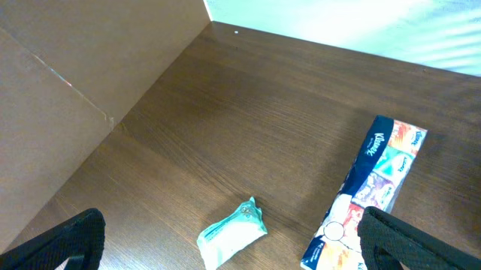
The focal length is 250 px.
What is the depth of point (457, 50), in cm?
43.7
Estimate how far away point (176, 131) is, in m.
0.551
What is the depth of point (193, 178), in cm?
48.2
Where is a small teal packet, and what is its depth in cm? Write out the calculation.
Location: (231, 233)
Edges: (201, 254), (261, 213)
Apparent size = √((261 − 201)² + (254 − 213)²) = 73 px
True size ≈ 11.0 cm
Distance = focal length × true size / apparent size = 250 × 11.0 / 73 = 37.7 cm
